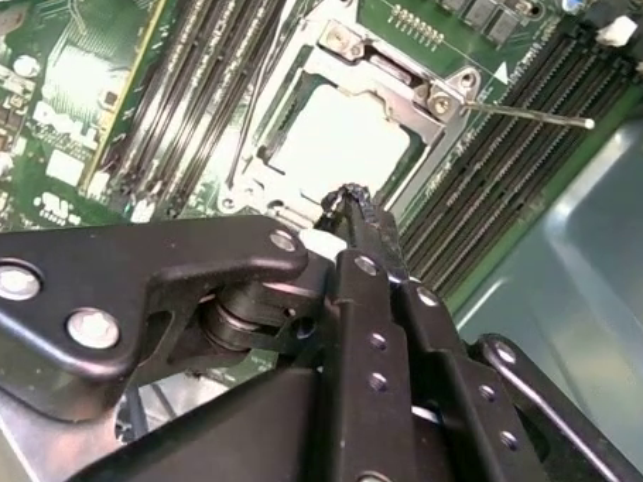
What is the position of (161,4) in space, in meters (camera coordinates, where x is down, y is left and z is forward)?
(-0.074, 0.050, 0.178)

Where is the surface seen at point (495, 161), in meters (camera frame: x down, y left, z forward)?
(-0.032, -0.072, 0.232)

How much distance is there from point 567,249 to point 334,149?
103 millimetres

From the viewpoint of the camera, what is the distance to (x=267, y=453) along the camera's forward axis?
0.072 metres

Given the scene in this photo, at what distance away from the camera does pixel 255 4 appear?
0.677 feet

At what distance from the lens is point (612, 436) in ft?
0.531

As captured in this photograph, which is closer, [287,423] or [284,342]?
[287,423]

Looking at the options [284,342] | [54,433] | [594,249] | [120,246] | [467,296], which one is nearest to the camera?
[54,433]

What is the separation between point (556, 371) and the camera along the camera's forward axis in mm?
196

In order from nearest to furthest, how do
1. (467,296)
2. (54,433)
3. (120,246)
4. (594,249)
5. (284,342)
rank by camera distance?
(54,433) < (120,246) < (284,342) < (594,249) < (467,296)

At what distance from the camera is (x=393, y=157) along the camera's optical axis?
22.7cm

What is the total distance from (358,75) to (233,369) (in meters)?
0.167

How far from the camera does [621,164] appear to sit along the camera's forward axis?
8.89 inches

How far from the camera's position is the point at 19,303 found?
0.224ft

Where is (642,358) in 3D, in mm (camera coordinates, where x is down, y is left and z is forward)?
(36, -98, 168)

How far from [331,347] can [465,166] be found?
15.8 centimetres

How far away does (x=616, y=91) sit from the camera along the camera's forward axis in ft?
0.714

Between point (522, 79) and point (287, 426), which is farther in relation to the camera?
point (522, 79)

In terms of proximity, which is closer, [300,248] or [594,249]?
[300,248]

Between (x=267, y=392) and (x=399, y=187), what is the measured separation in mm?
165

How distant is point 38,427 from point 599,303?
184 millimetres

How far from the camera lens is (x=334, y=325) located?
0.098 m

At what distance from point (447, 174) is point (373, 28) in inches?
2.60
